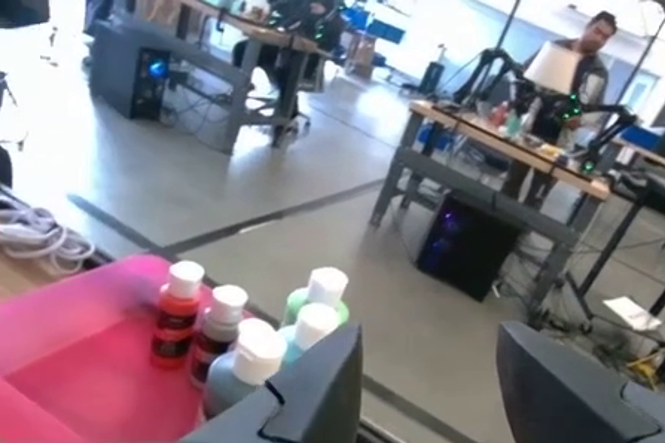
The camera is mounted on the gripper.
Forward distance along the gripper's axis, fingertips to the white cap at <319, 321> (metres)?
roughly 0.186 m
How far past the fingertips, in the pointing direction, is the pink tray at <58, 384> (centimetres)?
roughly 23.4 cm
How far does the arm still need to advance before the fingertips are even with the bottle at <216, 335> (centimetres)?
roughly 26.8 cm
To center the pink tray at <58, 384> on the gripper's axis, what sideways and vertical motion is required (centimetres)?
left by 28.4 cm, down by 17.4 cm
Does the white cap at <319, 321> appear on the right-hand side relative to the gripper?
no
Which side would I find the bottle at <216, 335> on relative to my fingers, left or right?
left
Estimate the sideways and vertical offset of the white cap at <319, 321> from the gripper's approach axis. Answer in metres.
left by 0.060 m, down by 0.091 m
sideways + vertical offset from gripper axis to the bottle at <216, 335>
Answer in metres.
left by 0.163 m, down by 0.147 m
